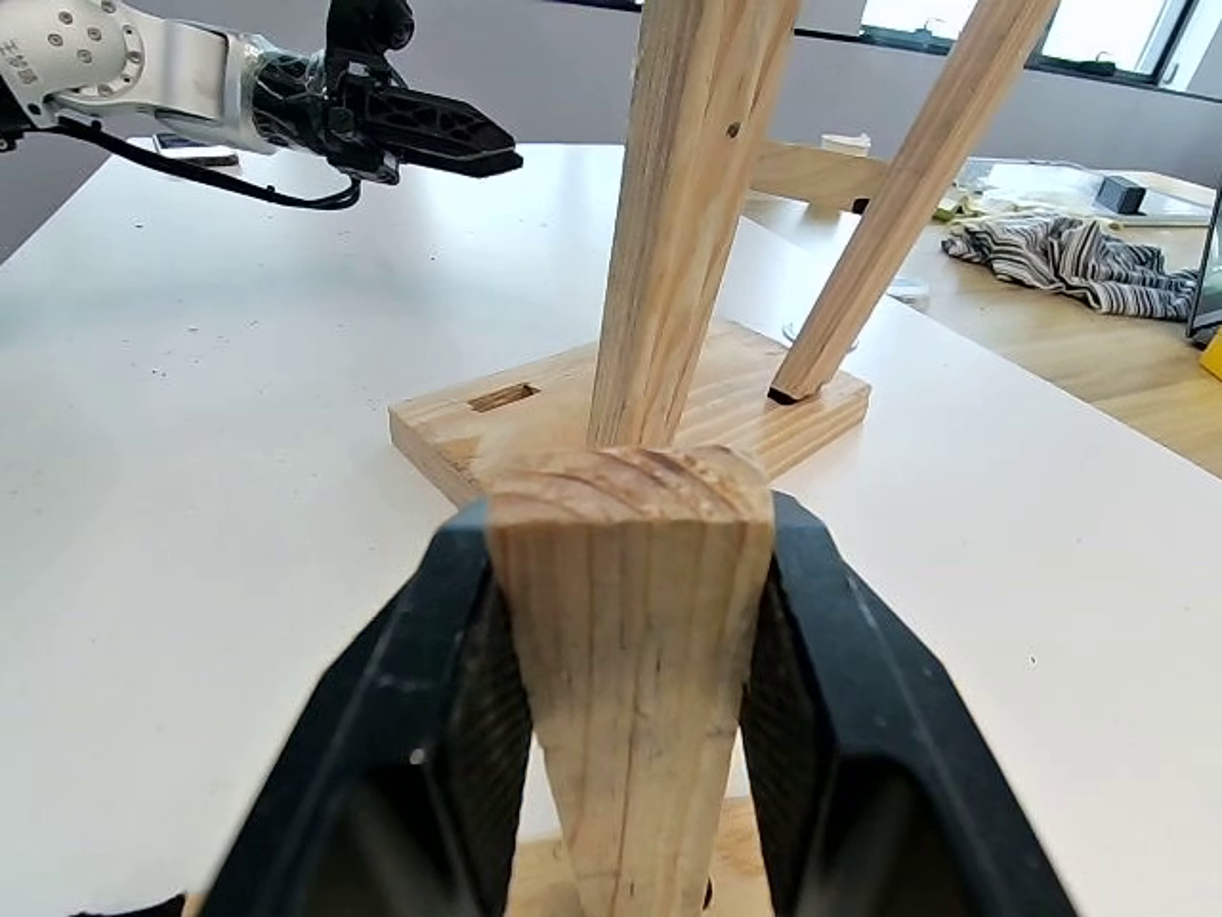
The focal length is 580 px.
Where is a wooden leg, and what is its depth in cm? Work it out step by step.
Location: (944, 153)
Edges: (886, 180), (934, 207)
Apparent size = sqrt((934 - 886)^2 + (207 - 180)^2) = 55 px
True size: about 2.4 cm
Distance from the camera = focal length * true size / apparent size = 580 * 2.4 / 55 = 25.3 cm
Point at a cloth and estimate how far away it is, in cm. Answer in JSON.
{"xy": [1054, 253], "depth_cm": 62.9}
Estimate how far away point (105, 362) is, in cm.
31.5
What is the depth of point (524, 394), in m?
0.30
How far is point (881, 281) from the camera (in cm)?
27.3
